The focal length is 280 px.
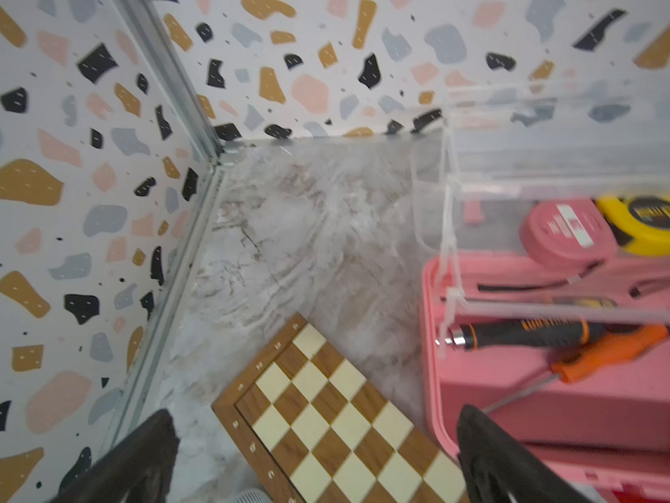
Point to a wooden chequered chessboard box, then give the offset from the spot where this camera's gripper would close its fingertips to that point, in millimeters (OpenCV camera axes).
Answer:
[336, 426], offset (8, 91, 152)

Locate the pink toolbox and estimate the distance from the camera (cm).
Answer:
(571, 405), 26.7 cm

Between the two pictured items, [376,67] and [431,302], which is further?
[376,67]

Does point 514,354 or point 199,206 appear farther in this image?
point 199,206

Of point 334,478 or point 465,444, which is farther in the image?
point 334,478

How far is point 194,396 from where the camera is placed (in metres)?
0.292

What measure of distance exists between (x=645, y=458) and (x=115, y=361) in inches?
21.72

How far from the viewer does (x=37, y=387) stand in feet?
0.848

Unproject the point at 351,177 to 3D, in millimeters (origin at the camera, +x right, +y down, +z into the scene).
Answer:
(24, -104, 430)

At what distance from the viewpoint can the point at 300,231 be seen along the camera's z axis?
1.278ft

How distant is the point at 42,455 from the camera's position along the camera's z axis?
10.23 inches

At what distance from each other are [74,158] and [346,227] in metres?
0.326

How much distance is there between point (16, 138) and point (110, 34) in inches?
7.04

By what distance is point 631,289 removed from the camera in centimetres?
30.6

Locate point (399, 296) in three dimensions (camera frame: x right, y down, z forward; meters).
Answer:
(0.073, 0.049, 0.331)

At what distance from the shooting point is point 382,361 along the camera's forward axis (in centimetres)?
29.7

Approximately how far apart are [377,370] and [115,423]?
33.0 centimetres

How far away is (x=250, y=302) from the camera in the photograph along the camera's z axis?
0.342 meters

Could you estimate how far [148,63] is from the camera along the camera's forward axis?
39.3 cm
